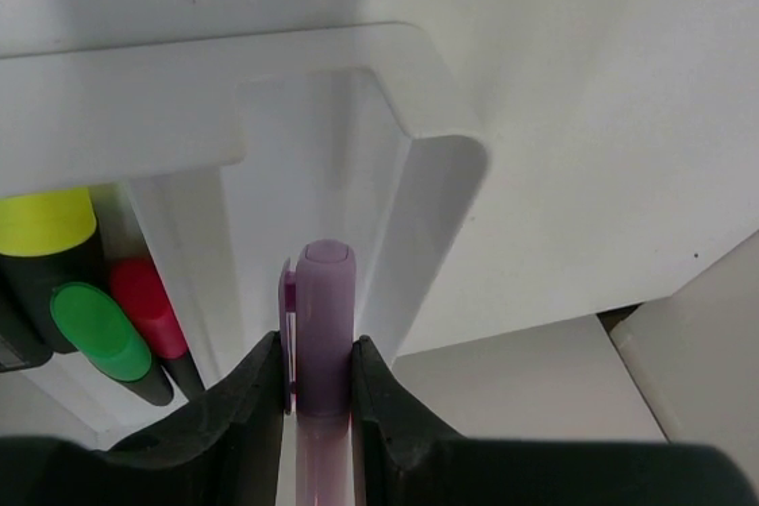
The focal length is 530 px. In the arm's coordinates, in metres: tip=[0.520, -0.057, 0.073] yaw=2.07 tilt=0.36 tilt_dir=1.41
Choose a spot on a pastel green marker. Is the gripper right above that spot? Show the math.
Pastel green marker: at (91, 320)
Spot straight below the gripper: (277, 201)
Gap right in the image ≈ -0.059 m
Gap up in the image ≈ 0.005 m (as if seen from straight overhead; perspective puts the point's pixel below the landing spot)
Image right, in the arm's axes = (cos(yaw), sin(yaw)) = (cos(2.07), sin(2.07)) = (-0.479, 0.878)
Image up, in the arm's axes = (-sin(yaw), cos(yaw)) = (-0.878, -0.479)
Move = gap right * image right + gap up * image up = -0.059 * (-0.479, 0.878) + 0.005 * (-0.878, -0.479) = (0.024, -0.054) m
Target = tip + move = (0.520, -0.057) + (0.024, -0.054) = (0.544, -0.111) m
Distance to move = sqrt(0.024^2 + (-0.054)^2) = 0.059 m
Lined up (within 0.02 m)? 0.059 >= 0.02, so no
